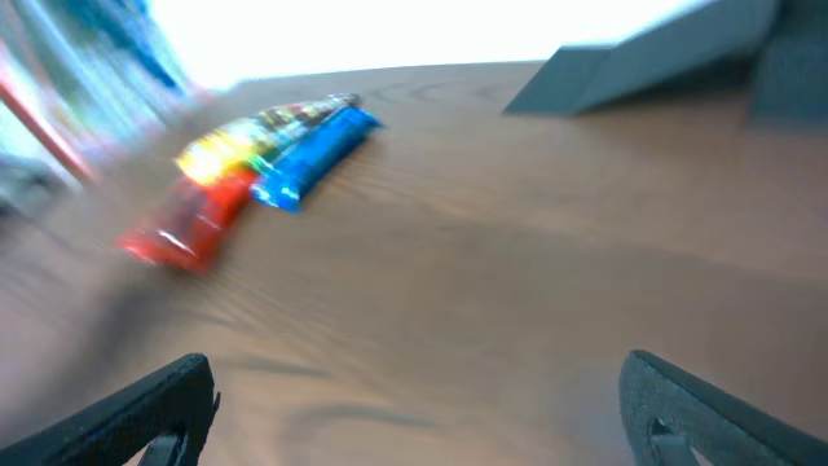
Find the distance between the shiny red packet at x=176, y=237 and the camera. Give it in meters. Tell me briefly.

About 0.441 meters from the camera.

Tell me the width of the blue snack packet at x=282, y=187 in the real world. Give it in meters. Tell me briefly.

Looks like 0.050 meters.

Along the viewing direction, how far away is the blue snack packet at x=282, y=187 in meters? Tell me briefly.

Roughly 0.468 meters from the viewpoint.

